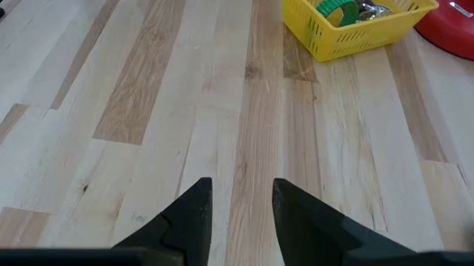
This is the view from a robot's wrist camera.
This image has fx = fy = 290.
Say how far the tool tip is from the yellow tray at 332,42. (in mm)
265mm

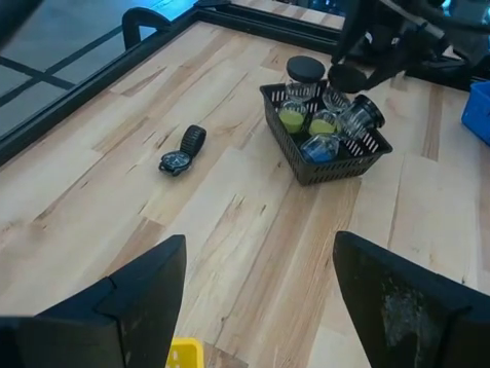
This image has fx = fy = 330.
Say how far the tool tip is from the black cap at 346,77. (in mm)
328mm

